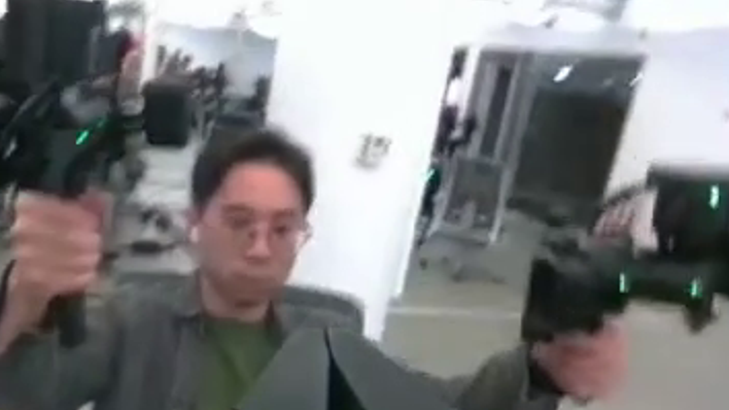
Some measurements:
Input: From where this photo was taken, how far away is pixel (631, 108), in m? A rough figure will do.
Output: roughly 5.34 meters
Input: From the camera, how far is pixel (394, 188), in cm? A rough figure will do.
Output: roughly 293 centimeters
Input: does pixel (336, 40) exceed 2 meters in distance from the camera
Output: yes
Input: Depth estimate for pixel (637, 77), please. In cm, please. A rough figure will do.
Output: roughly 531 centimeters
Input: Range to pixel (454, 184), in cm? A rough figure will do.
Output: roughly 550 centimeters
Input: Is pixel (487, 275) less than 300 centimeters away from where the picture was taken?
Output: no
